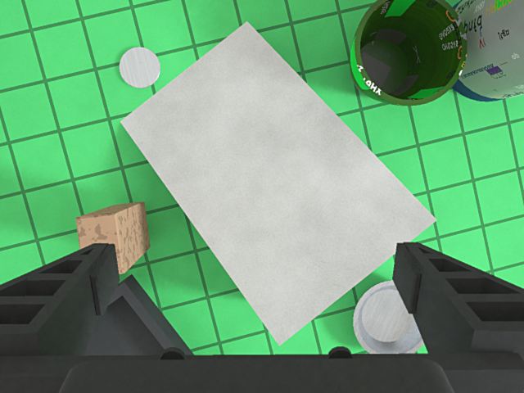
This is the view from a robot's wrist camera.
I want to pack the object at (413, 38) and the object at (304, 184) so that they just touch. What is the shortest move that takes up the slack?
0.8 inches

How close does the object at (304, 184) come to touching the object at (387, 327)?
1.2 inches

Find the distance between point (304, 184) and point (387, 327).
4.8 inches

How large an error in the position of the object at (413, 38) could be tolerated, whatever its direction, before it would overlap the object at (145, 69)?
4.5 inches

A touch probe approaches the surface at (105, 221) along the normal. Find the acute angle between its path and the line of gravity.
0 degrees

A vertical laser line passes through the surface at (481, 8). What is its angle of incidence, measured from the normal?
90 degrees

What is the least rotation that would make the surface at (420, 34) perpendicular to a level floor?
13 degrees

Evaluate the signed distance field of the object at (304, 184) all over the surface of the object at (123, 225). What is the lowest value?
0.8 inches

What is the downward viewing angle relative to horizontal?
85 degrees

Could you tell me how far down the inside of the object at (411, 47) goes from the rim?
2.0 inches

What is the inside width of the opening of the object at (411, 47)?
2.2 inches

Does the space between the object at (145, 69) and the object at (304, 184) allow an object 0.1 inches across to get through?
yep

